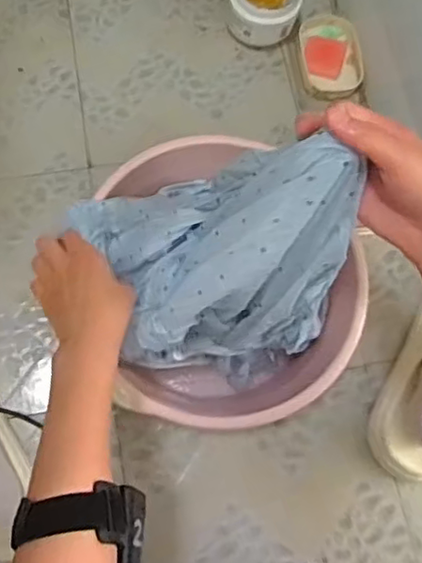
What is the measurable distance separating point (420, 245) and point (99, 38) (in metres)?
0.608

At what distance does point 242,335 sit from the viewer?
1.927 ft

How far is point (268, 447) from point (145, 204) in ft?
1.034

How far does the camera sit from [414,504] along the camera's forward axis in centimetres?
75.9

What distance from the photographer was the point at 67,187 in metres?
0.774

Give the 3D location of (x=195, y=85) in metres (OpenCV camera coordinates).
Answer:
(-0.023, -0.285, 0.827)

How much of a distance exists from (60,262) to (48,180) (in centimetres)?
29.0

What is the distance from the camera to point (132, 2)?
33.18 inches

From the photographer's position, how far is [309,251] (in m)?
0.470

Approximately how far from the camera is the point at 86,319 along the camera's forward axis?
0.478 metres

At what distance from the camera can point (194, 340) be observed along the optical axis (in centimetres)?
61.3

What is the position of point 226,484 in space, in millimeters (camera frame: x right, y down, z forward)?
(11, 221, 730)

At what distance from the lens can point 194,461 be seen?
728mm

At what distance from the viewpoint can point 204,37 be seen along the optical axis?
2.780 feet

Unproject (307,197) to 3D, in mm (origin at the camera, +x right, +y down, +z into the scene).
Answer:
(64, -61, 420)

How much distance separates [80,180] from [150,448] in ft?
1.129
